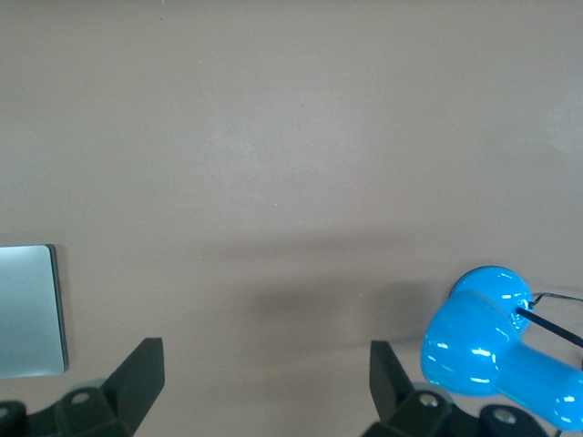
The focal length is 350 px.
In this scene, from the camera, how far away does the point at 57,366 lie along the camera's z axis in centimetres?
56.1

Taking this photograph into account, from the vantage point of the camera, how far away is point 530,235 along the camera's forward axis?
0.58m

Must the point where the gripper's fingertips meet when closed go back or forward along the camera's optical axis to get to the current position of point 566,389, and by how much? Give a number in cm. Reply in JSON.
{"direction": "forward", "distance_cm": 12.7}

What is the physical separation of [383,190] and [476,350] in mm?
285

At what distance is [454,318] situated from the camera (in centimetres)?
36.0

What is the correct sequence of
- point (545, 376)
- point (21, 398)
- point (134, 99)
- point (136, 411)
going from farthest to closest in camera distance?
point (21, 398) → point (134, 99) → point (545, 376) → point (136, 411)

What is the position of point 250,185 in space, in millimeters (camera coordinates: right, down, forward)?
(-67, -55, 556)

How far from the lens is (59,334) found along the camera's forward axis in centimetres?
55.7

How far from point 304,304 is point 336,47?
1.340 feet

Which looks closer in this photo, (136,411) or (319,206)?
(136,411)

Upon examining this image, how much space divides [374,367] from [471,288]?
508mm

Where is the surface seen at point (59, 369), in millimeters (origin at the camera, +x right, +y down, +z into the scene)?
(-377, 241, 562)

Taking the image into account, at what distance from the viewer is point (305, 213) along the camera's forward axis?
56.3cm

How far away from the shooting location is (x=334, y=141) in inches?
21.81

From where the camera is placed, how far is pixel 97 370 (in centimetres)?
57.4

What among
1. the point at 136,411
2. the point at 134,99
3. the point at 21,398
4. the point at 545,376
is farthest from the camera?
the point at 21,398

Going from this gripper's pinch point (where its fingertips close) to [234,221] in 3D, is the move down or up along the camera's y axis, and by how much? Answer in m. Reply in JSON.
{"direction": "up", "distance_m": 0.057}

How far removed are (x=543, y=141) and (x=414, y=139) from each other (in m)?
0.21

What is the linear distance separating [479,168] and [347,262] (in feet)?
0.86

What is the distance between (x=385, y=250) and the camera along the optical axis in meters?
0.57

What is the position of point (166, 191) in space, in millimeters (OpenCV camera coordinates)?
(-200, -44, 552)

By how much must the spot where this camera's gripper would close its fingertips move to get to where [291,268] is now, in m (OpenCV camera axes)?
(0.006, 0.018, 0.406)

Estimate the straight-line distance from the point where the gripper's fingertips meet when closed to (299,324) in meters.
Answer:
0.43

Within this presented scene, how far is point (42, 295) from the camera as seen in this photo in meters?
0.55

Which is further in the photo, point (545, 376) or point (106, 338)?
point (106, 338)

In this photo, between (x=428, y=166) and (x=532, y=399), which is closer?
(x=532, y=399)

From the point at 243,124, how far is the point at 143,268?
27.9 centimetres
